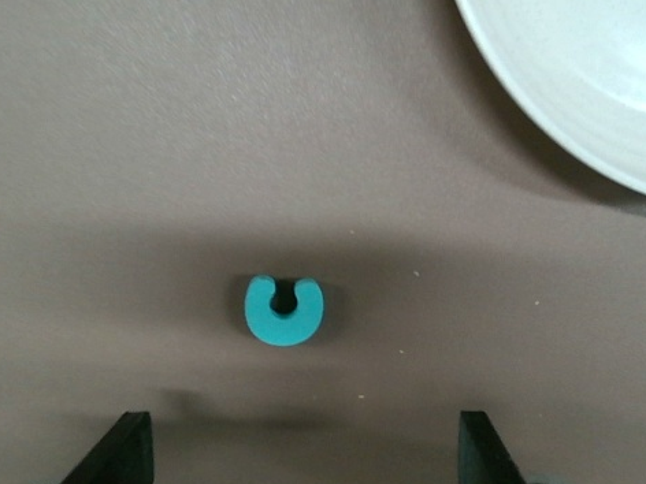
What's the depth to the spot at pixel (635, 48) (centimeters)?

16.5 cm.

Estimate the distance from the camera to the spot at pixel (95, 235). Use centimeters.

It's 16.9 cm away.

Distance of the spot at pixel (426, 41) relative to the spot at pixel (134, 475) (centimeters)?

roughly 15.3 cm

